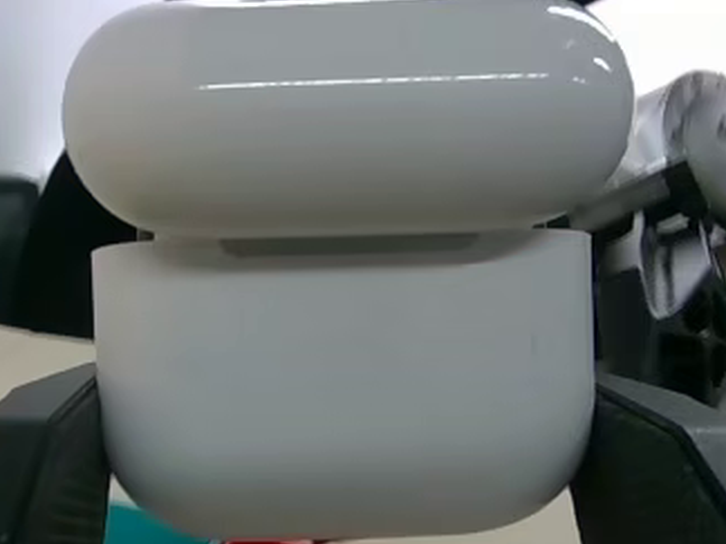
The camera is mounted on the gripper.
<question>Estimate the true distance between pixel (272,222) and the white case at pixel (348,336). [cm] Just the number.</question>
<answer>1.4</answer>
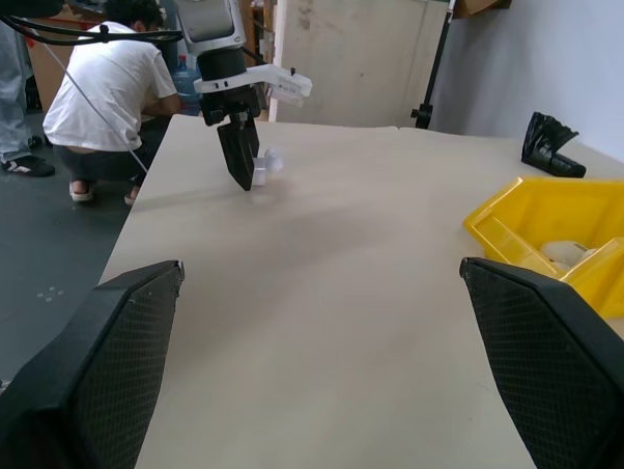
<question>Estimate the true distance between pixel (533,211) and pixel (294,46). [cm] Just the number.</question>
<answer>107.5</answer>
